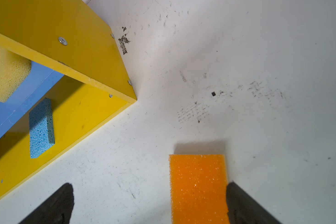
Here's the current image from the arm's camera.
<question>how far in front of the tool tip is the orange sponge near x=198, y=195, along the approach
I need it in metres. Just the number.</question>
<answer>0.055</answer>
<question>What translation, sideways and vertical only, points the jaws at the orange sponge near x=198, y=195, in metres? Just the number. Use signs: + is right and down.</question>
<answer>(0.057, 0.084)</answer>
